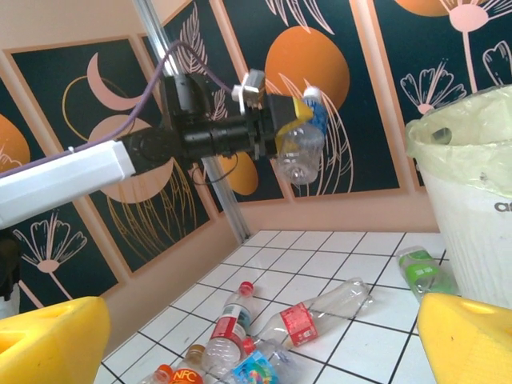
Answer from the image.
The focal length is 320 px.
The gap between the jaw tips and the bin at (472, 208) is about 33.5 cm.
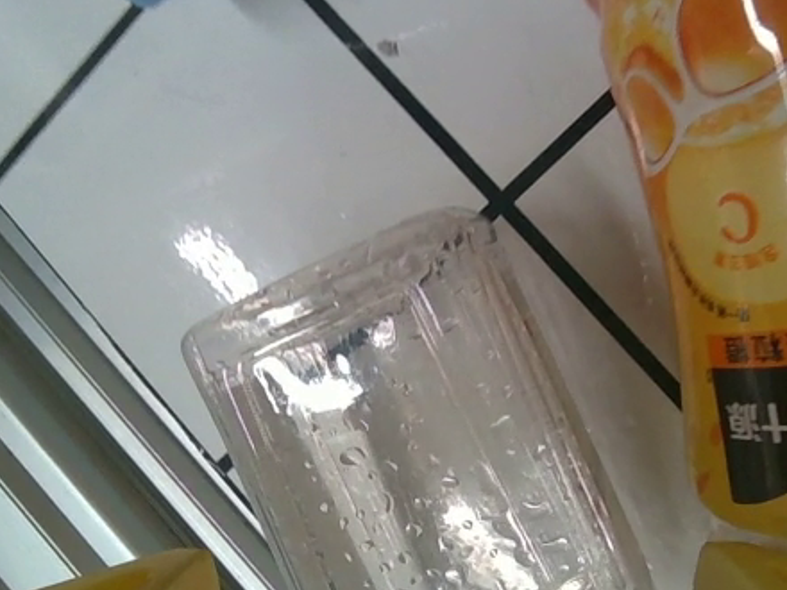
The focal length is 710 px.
The gap between the jaw tips and the orange-label bottle at (780, 208) is about 6.9 cm.
